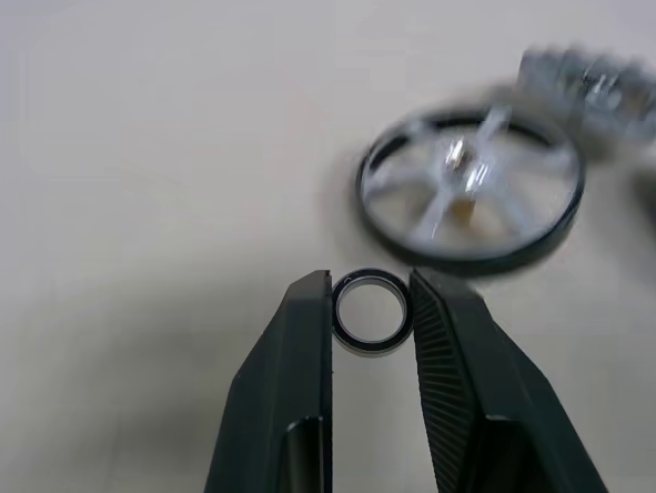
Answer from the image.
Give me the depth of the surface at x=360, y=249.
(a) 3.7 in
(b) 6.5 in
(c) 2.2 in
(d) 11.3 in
(b)

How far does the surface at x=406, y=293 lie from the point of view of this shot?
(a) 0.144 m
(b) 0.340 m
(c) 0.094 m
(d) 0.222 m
(c)

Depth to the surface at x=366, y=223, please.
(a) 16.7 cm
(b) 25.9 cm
(a)

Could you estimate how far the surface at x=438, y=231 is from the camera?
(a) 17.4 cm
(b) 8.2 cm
(a)

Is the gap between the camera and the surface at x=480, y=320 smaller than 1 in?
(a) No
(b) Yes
(a)

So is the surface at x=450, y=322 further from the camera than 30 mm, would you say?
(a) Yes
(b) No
(a)

